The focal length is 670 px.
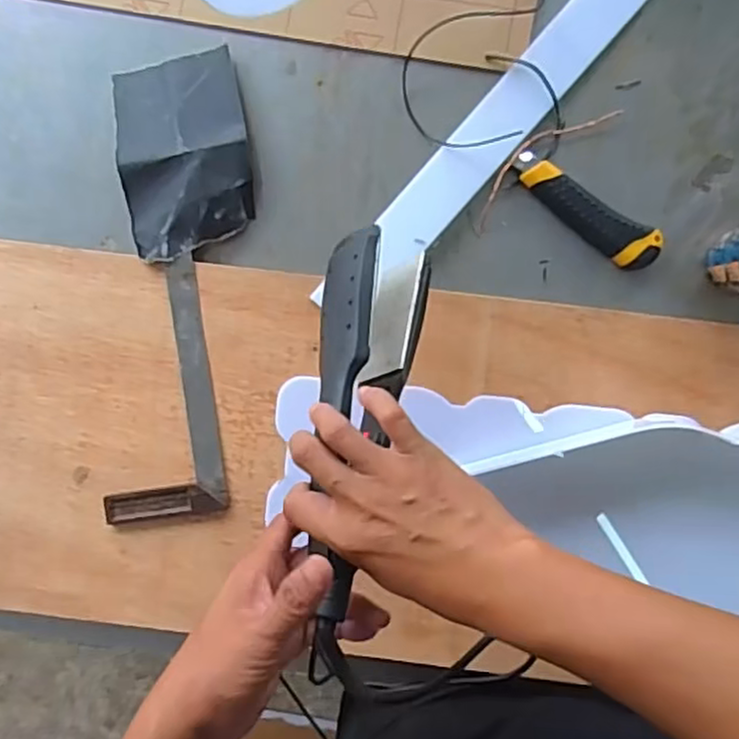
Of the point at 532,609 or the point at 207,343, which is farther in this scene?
the point at 207,343

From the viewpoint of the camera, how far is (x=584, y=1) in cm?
59.5

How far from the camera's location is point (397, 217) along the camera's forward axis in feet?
1.95

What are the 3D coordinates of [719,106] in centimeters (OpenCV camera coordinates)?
(30.8, -23.3, 59.8)

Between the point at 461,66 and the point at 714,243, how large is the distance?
0.907ft

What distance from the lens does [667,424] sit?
588mm

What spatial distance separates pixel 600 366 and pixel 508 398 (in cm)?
8.7

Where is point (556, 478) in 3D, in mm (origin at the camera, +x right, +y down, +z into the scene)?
(191, 111, 696)

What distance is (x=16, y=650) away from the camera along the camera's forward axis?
1.38 meters

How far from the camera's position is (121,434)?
2.006ft

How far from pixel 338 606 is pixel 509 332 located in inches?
11.65

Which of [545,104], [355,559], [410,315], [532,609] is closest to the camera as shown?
[532,609]

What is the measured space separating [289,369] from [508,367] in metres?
0.20

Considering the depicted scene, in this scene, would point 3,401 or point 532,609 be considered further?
point 3,401

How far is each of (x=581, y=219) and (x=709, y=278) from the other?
12.8 centimetres

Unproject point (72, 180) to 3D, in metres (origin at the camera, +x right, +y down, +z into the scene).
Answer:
(-0.276, -0.176, 0.616)

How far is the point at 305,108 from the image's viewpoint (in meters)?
0.61

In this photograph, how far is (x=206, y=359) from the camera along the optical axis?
60.5cm

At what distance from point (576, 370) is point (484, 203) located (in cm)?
17.1

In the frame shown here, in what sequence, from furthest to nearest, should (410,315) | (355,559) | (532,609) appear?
(410,315), (355,559), (532,609)

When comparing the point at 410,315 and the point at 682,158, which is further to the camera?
the point at 682,158

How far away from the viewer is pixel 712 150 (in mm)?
605

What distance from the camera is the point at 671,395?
1.985 ft
